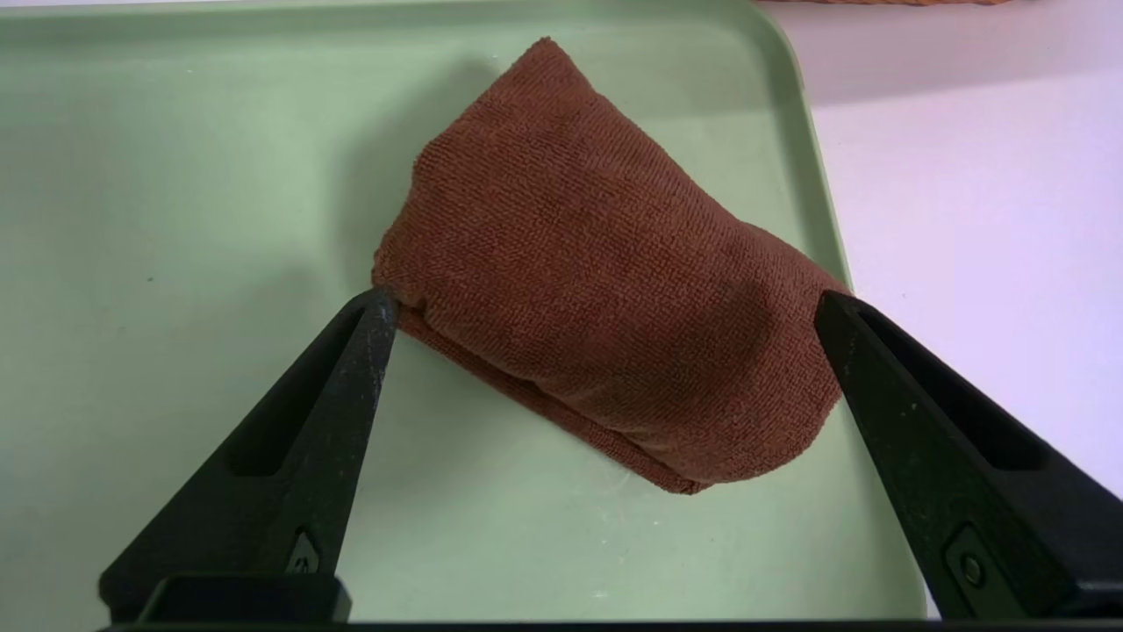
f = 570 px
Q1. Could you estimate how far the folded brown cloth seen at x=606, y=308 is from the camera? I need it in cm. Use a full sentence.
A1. The folded brown cloth seen at x=606, y=308 appears at a camera distance of 13.6 cm.

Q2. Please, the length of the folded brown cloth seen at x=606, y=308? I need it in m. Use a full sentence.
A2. The real-world length of the folded brown cloth seen at x=606, y=308 comes to approximately 0.123 m.

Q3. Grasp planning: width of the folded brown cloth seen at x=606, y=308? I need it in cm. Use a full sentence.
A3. The width across the folded brown cloth seen at x=606, y=308 works out to 8.1 cm.

